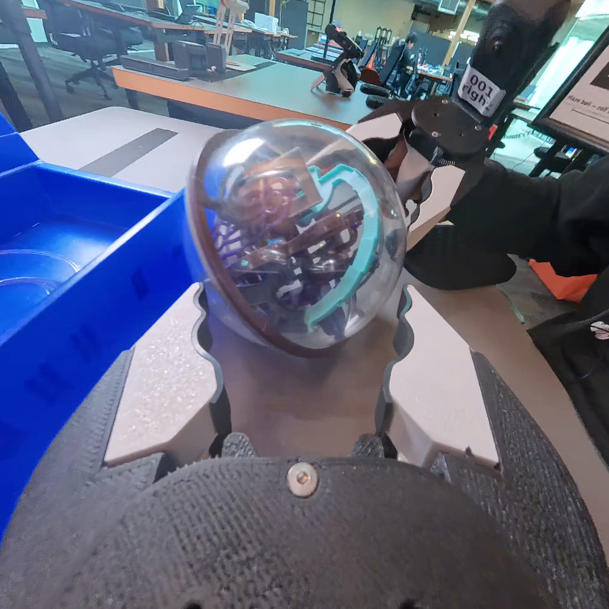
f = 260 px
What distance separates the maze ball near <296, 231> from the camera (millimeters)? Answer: 129
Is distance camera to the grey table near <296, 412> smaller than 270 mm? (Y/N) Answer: Y
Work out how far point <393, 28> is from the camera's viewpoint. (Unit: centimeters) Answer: 496.5
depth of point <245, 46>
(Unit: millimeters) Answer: 4374
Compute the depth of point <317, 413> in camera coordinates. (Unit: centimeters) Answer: 19.1
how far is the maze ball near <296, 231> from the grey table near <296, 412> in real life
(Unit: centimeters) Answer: 13.2
